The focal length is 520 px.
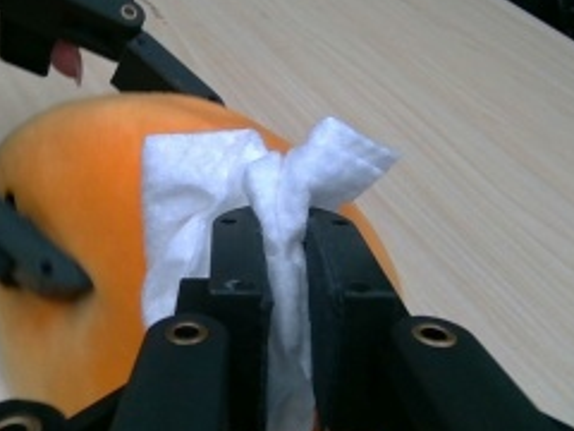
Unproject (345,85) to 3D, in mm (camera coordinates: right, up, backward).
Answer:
(40, 92, -373)

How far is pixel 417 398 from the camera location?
61 millimetres

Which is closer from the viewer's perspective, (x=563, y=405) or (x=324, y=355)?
(x=324, y=355)

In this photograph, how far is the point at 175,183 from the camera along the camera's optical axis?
10.7cm

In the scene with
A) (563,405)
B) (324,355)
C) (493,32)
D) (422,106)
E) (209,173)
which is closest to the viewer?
(324,355)

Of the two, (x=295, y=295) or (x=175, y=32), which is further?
(x=175, y=32)

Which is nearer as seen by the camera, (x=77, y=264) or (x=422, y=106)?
(x=77, y=264)

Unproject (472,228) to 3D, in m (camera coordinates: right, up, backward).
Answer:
(0.103, -0.007, -0.308)

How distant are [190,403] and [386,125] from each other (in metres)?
0.317

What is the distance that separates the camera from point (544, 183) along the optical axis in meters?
0.351

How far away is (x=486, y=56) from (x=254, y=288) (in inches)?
16.94

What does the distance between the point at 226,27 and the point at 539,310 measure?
279 mm

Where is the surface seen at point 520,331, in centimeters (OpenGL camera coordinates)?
(11.3, -5.7, -26.9)

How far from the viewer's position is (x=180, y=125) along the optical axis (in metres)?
0.132

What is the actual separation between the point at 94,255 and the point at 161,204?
0.093 ft

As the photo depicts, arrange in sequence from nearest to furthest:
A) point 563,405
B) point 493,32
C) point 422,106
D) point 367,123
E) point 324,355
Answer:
point 324,355 < point 563,405 < point 367,123 < point 422,106 < point 493,32

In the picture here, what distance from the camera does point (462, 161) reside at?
0.346 meters

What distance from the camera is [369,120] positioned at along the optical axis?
35.2 cm

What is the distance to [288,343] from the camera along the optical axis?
0.295ft

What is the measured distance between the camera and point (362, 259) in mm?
83

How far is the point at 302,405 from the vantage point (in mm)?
89

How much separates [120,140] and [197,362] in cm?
8.3

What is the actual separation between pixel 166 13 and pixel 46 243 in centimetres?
29.8
